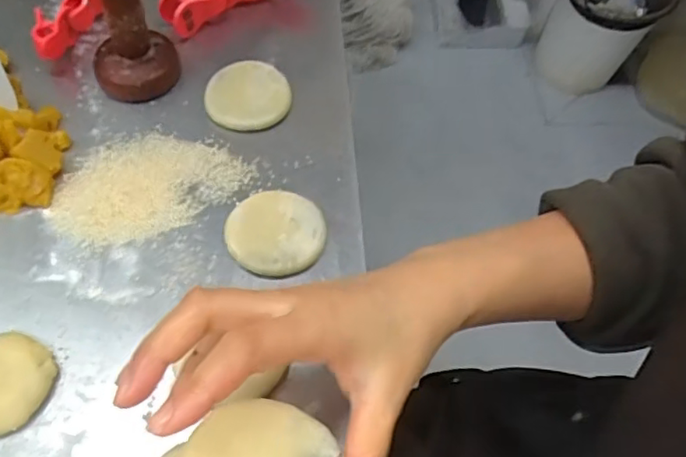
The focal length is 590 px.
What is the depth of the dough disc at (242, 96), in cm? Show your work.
Edges: (204, 96), (292, 96)
Physical size ≈ 7.1 cm
Apparent size = 292 - 204 = 88 px
Distance = focal length * physical size / apparent size = 590 * 7.1 / 88 = 47.6 cm
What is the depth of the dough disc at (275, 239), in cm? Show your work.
Edges: (223, 233), (326, 233)
Physical size ≈ 7.1 cm
Apparent size = 326 - 223 = 103 px
Distance = focal length * physical size / apparent size = 590 * 7.1 / 103 = 40.7 cm
